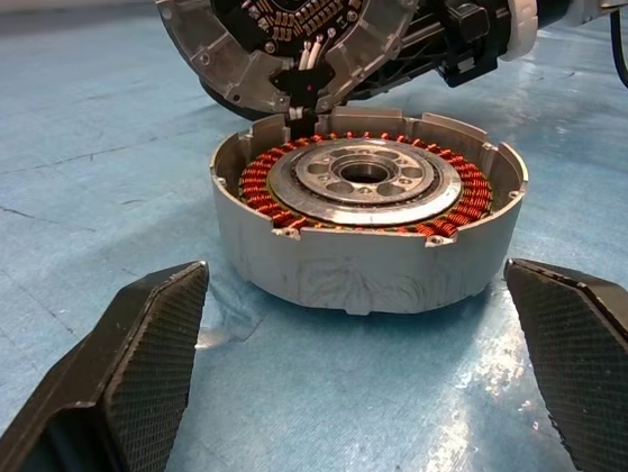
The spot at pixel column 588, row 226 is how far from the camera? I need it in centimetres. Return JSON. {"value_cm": 15.7}
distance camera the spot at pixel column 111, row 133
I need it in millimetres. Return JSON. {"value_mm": 225}
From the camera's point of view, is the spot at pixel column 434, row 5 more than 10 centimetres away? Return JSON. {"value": true}
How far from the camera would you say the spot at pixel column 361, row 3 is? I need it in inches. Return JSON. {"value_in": 5.9}
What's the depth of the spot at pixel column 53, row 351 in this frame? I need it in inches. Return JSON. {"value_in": 4.2}
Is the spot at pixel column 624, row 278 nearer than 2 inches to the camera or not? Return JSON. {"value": false}
